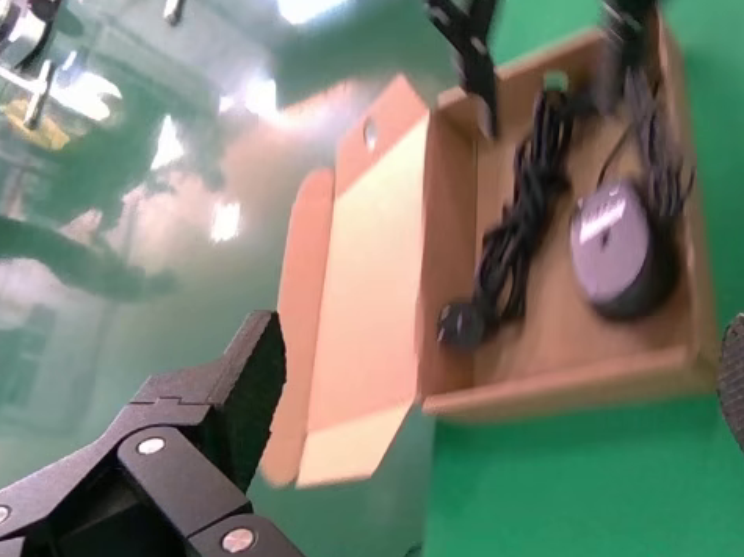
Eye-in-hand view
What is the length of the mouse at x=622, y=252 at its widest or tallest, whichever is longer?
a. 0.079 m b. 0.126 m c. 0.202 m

a

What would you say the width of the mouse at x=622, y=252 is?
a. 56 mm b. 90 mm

a

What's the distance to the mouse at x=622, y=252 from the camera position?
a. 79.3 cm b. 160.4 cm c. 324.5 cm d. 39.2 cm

d

